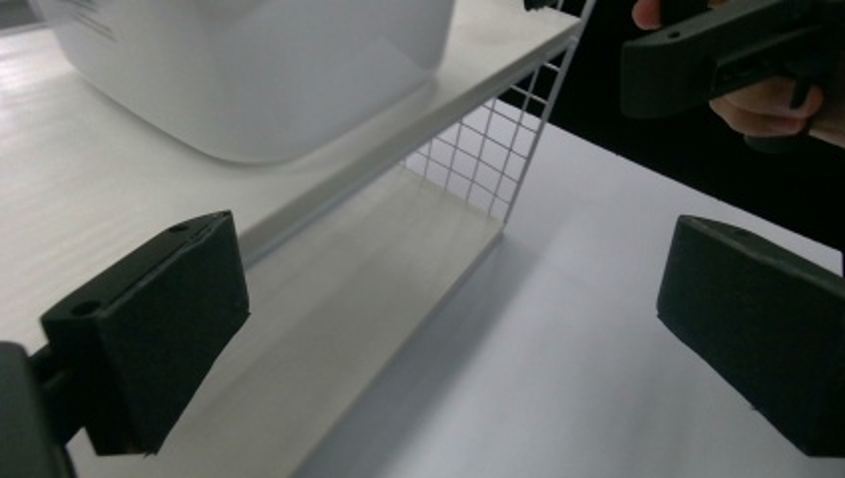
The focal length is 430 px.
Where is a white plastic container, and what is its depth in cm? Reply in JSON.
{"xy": [254, 74], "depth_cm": 10.9}
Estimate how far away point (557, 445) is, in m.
0.29
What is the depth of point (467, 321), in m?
0.34
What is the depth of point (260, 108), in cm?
11.7
